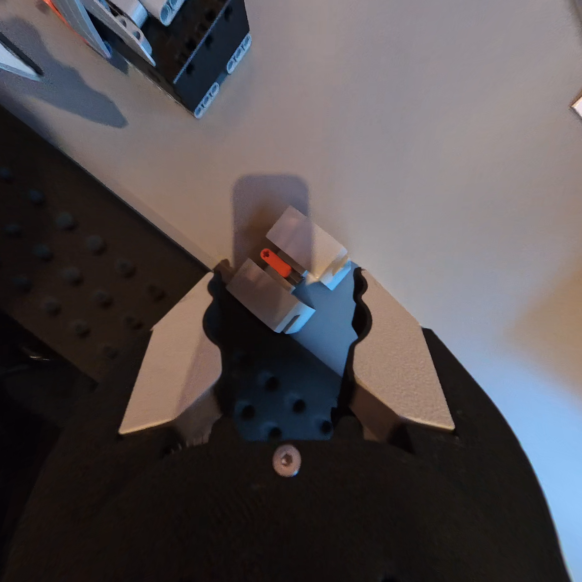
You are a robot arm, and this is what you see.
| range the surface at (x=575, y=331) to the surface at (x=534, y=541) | 18.6 cm |
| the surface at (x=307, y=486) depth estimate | 4.7 cm |
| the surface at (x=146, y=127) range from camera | 15.5 cm |
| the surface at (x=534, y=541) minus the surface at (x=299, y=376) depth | -10.7 cm |
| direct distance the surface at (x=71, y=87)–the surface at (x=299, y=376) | 23.1 cm |
